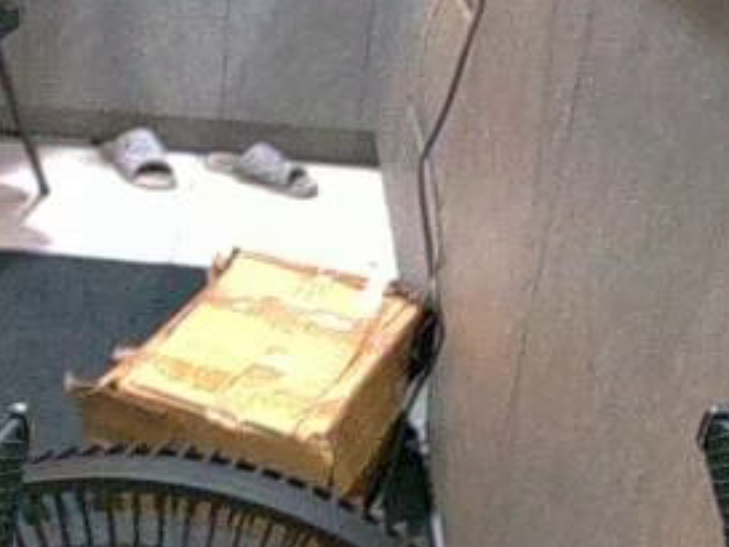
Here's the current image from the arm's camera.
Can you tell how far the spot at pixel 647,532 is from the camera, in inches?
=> 23.4 in
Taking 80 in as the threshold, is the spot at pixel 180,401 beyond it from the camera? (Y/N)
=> N
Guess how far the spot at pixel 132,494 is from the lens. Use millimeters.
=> 372 mm
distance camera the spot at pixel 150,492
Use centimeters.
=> 37.1 cm
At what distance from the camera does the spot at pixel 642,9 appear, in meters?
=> 0.672 m
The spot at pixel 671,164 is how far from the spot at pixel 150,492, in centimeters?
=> 36.2 cm
